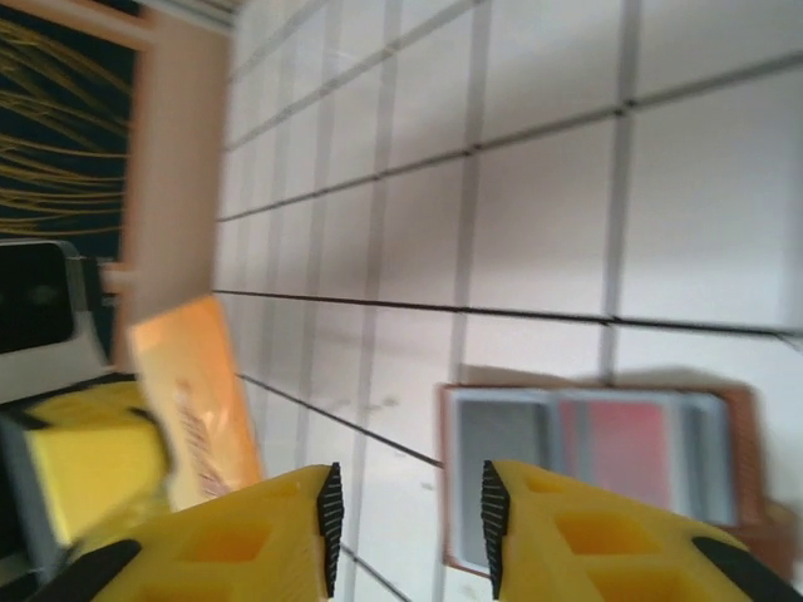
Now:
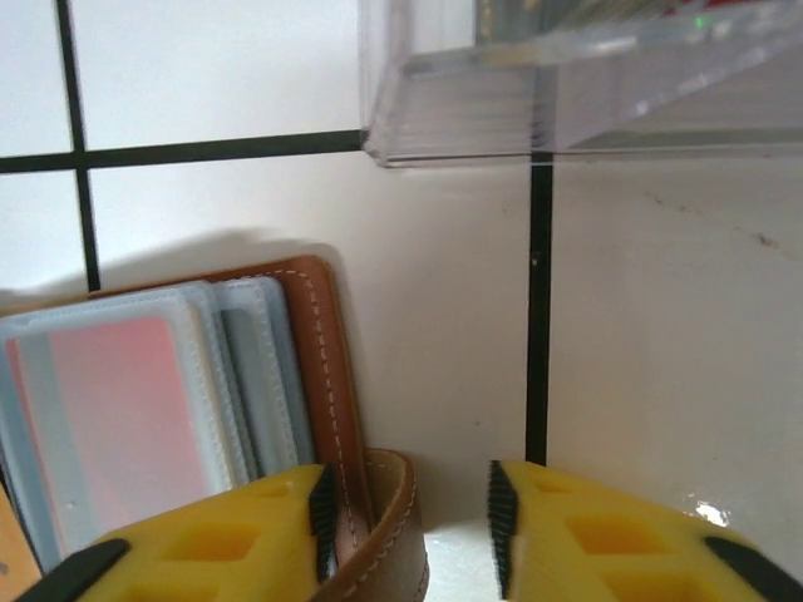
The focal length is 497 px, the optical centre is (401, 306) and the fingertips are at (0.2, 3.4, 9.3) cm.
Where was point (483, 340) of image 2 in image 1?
out of view
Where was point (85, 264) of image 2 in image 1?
[601, 370]
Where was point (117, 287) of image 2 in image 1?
[624, 385]
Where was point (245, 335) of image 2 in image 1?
[703, 424]
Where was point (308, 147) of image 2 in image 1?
[747, 332]
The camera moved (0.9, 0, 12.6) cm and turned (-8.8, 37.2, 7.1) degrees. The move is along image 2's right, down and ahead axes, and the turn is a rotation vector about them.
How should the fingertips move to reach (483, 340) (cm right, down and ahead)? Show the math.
In image 1: out of view, so can't triangulate
Estimated depth: about 9.3 cm
Right of the camera = (x - centre x) * depth / focal length = (483 - 401) * 9.3 / 497 = 1.5 cm
Down from the camera = (y - centre y) * depth / focal length = (340 - 306) * 9.3 / 497 = 0.6 cm
Offset = (right, down, depth) - fingertips = (1.5, 0.6, 9.3) - (0.2, 3.4, 9.3) = (1.3, -2.8, 0.0) cm
Between the fingers? no
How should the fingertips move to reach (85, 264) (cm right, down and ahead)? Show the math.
In image 1: (601, 370)
Lens distortion: small
With the camera's turn undone = (601, 370) rotated by (8.8, -37.2, -7.1) degrees = (267, 286)
Disparity in x = 267 - 85 = 182 px
Pixels from centre = 267 - 401 = -134 px
Depth = (focal length * move right - pixels from centre * move ahead) / disparity = (497 * 0.9 - (-134) * 12.6) / 182 = (447.3 - (-1688.4)) / 182 = 2135.7 / 182 = 11.7 cm
Right of the camera = (x - centre x) * depth / focal length = (85 - 401) * 11.7 / 497 = -7.4 cm
Down from the camera = (y - centre y) * depth / focal length = (264 - 306) * 11.7 / 497 = -1.0 cm
Offset = (right, down, depth) - fingertips = (-7.4, -1.0, 11.7) - (0.2, 3.4, 9.3) = (-7.6, -4.4, 2.4) cm
Between the fingers? no
